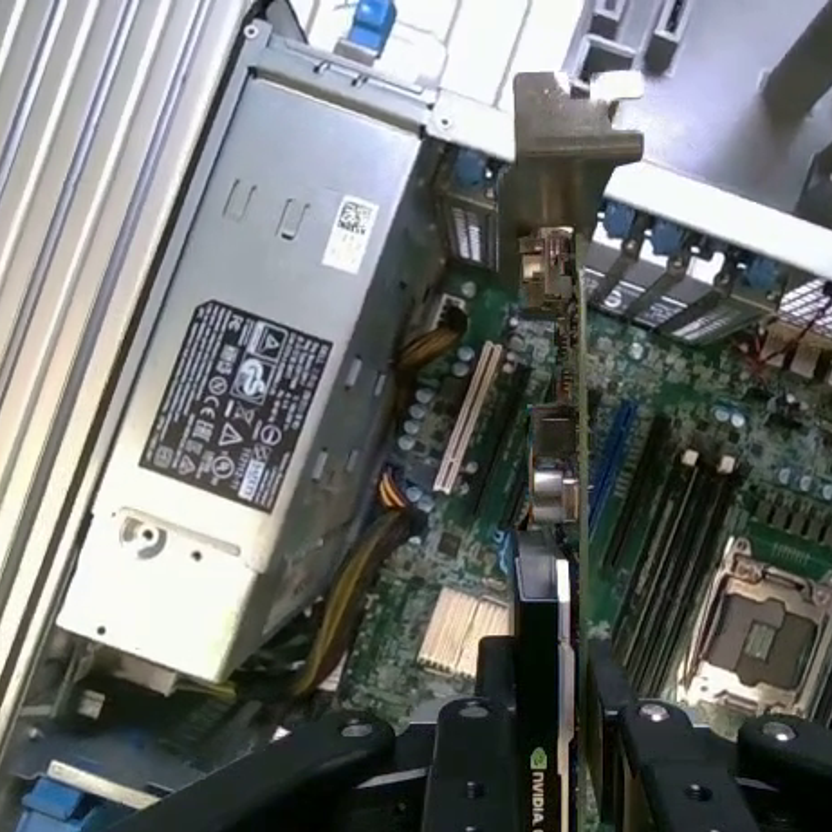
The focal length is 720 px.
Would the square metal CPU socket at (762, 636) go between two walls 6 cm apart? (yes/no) No.
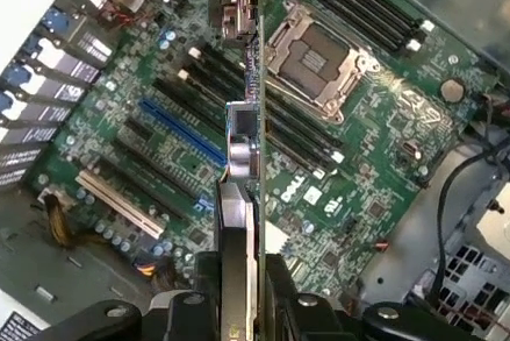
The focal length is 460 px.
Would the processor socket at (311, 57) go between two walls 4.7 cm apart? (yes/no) No.
